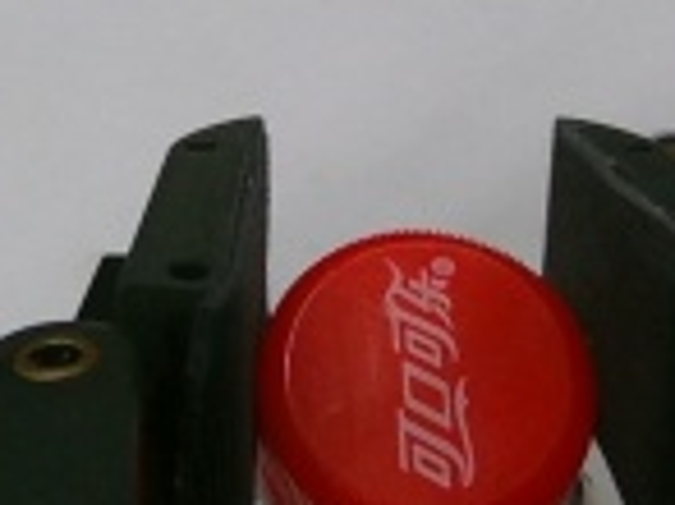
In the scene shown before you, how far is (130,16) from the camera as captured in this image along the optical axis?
339 mm

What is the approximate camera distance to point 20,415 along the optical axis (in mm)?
68

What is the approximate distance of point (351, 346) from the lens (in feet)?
0.301

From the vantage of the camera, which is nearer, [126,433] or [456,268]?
[126,433]

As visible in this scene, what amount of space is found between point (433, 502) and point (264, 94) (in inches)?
10.17

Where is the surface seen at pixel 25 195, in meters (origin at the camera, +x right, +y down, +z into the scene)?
(-0.095, -0.018, 0.303)

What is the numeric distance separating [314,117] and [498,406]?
0.247 meters

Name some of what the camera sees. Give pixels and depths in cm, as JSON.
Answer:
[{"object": "red cap", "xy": [424, 410], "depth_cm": 8.9}]

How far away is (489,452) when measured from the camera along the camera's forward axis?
0.286 feet

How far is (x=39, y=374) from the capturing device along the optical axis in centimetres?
7.3

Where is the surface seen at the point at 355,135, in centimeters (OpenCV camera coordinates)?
(0.6, -3.9, 32.6)

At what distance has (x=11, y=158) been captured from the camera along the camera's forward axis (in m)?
0.309

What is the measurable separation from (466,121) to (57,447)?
0.922 feet

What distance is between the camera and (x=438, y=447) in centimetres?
8.7

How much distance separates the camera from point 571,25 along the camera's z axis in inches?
14.13
